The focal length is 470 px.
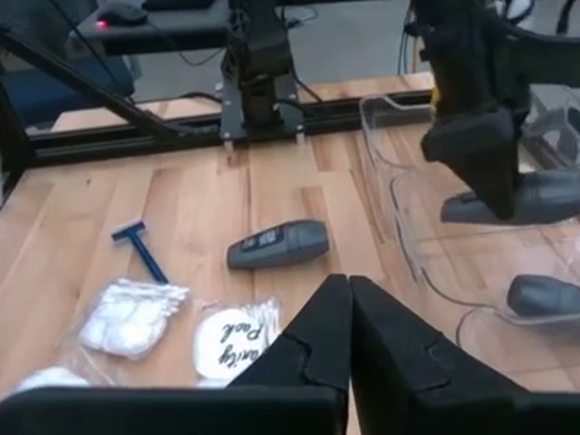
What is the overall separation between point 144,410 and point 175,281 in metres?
0.485

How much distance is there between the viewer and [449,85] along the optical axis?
34.1 cm

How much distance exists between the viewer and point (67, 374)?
1.336 ft

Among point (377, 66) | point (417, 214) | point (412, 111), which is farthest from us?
point (377, 66)

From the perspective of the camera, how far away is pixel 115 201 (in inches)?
24.74

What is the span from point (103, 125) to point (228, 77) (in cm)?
22.2

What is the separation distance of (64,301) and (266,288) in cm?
21.0

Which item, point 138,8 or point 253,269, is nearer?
point 253,269

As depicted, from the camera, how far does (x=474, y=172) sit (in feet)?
1.136

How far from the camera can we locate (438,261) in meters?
0.492

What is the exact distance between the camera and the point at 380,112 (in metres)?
0.718

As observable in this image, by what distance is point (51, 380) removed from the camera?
39.6 centimetres

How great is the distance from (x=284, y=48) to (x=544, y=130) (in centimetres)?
37.0

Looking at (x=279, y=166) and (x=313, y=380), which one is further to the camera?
(x=279, y=166)

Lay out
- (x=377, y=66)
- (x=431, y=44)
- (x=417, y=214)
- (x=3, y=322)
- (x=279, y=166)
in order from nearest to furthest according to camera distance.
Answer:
(x=431, y=44) < (x=3, y=322) < (x=417, y=214) < (x=279, y=166) < (x=377, y=66)

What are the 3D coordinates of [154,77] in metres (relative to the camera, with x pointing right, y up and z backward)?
(-0.669, 0.695, -2.357)

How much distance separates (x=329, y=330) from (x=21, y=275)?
55.0cm

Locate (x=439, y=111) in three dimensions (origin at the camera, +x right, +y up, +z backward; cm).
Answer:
(11.7, 8.3, -36.0)

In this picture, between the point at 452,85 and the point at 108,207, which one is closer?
the point at 452,85

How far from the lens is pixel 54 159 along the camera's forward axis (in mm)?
711

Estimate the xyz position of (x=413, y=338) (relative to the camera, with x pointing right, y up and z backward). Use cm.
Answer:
(1.9, -1.9, -7.2)

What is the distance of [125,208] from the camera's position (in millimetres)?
615

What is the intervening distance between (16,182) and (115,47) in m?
0.444
